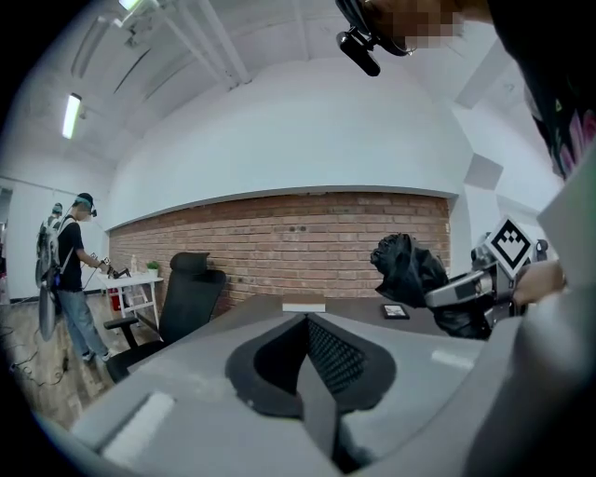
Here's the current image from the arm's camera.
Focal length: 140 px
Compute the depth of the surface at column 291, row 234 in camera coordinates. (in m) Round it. 0.88 m.
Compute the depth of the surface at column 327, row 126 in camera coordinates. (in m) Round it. 0.75 m.
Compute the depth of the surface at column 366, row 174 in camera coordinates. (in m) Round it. 0.69 m.
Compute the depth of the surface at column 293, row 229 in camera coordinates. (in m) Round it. 0.88 m.
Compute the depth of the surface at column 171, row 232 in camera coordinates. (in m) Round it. 1.07 m.
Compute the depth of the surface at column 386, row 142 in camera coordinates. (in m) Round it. 0.67 m.
